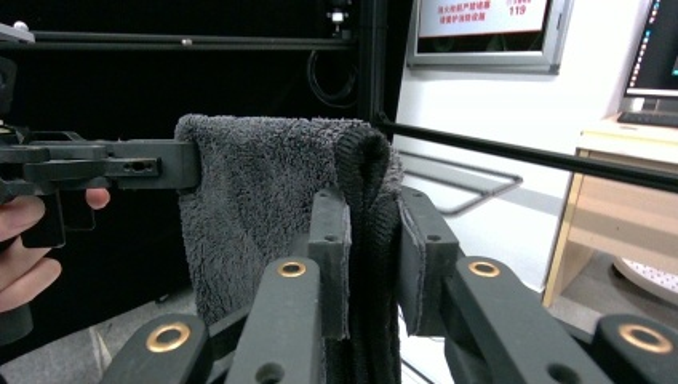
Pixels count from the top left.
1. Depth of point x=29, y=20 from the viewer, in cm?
Approximately 81.2 cm
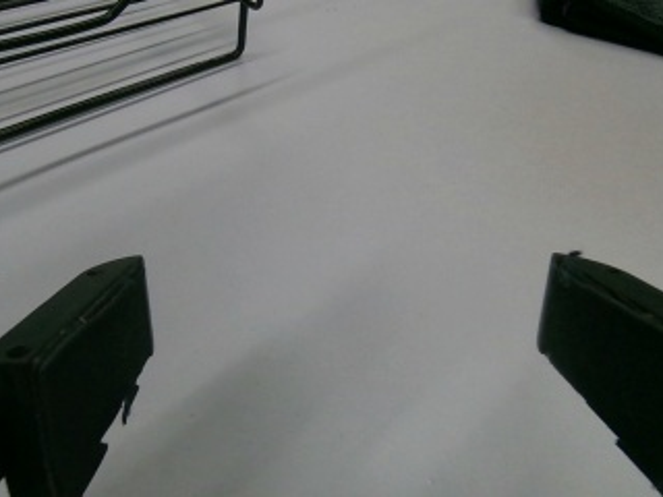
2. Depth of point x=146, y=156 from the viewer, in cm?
Approximately 18.1 cm
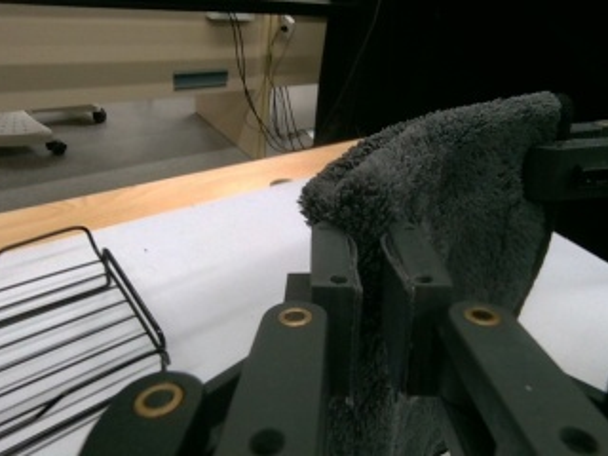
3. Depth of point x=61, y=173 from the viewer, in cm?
Approximately 152.6 cm
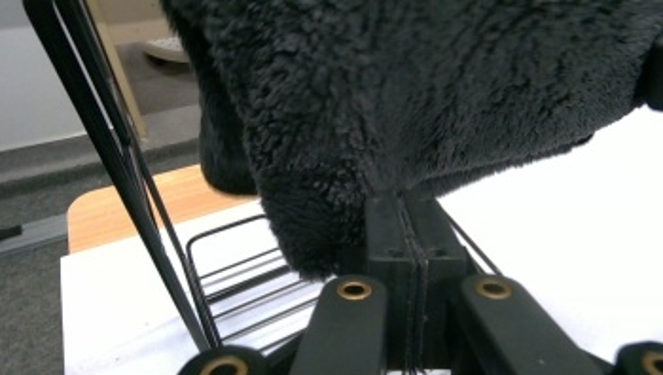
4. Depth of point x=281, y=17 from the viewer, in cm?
Approximately 8.8 cm
